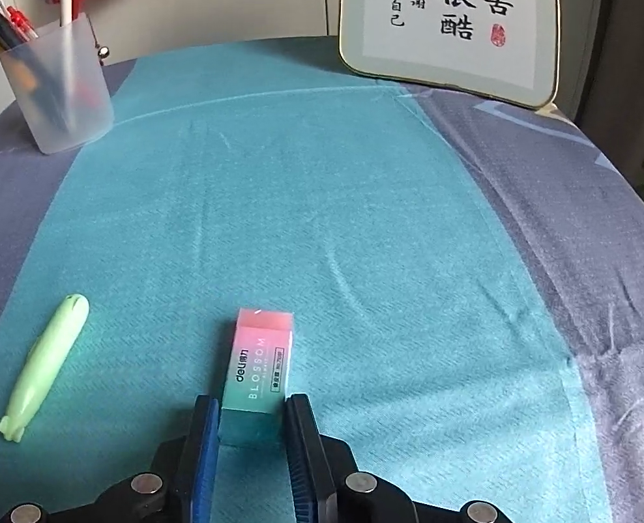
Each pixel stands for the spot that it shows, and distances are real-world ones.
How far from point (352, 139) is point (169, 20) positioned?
1.650ft

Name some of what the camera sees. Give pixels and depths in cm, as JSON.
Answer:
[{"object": "bench", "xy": [320, 197], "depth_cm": 20.0}, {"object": "Deli Blossom eraser", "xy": [259, 361], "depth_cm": 12.4}]

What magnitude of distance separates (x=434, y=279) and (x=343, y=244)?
43 mm

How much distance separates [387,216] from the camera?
191mm

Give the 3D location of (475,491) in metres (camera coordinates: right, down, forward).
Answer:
(0.052, 0.069, 0.105)

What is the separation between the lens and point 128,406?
121 millimetres

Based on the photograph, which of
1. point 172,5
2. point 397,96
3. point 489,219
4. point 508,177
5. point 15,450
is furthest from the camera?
point 172,5

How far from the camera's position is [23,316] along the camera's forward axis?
145 millimetres

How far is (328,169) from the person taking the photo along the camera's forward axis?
0.218m

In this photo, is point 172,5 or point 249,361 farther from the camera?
point 172,5

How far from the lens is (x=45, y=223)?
7.51 inches

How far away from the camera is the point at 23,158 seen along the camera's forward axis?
0.247 metres

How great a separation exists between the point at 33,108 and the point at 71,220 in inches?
4.60

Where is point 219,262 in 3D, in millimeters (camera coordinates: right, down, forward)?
(-44, 0, 169)

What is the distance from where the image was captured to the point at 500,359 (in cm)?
13.8

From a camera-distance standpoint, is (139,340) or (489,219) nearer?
(139,340)

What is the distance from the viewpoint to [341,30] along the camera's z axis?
0.303m

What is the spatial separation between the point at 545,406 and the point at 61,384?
18.2 cm
